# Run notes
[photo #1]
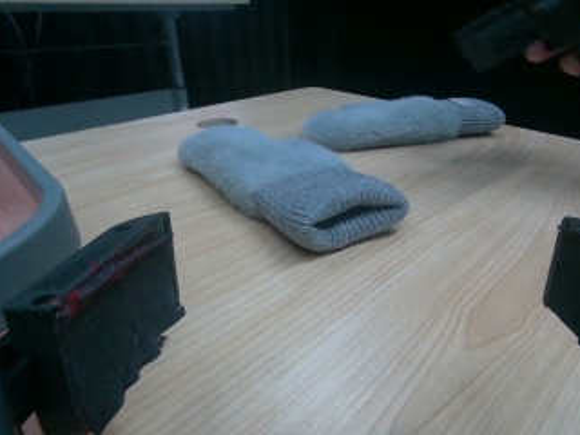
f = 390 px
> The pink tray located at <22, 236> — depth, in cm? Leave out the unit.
9
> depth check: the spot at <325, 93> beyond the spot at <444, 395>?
yes
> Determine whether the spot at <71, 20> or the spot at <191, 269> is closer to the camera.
spot at <191, 269>
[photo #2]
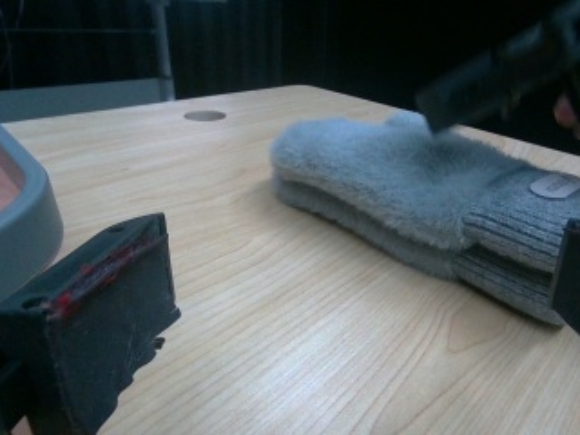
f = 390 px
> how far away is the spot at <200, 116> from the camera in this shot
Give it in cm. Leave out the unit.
49
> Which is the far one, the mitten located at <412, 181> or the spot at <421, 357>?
mitten located at <412, 181>
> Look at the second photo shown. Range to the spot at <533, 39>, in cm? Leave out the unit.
15
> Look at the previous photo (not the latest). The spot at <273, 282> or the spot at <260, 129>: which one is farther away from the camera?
spot at <260, 129>
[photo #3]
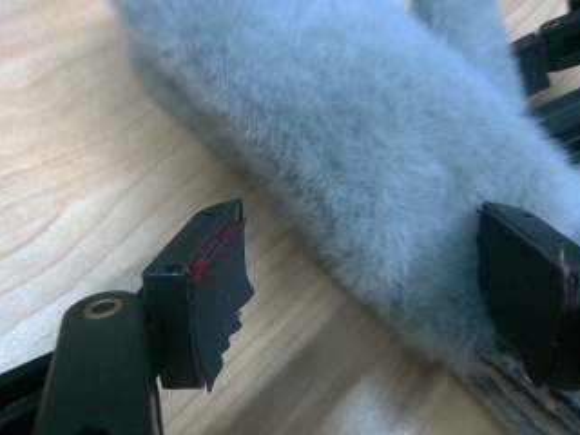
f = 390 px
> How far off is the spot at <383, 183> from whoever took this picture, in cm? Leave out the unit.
9
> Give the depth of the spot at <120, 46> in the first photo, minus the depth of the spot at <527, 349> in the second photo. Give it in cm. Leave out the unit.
138
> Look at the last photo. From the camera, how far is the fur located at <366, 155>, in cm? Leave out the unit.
9
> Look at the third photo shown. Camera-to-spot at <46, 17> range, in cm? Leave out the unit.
16
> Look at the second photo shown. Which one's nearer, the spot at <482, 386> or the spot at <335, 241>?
spot at <482, 386>
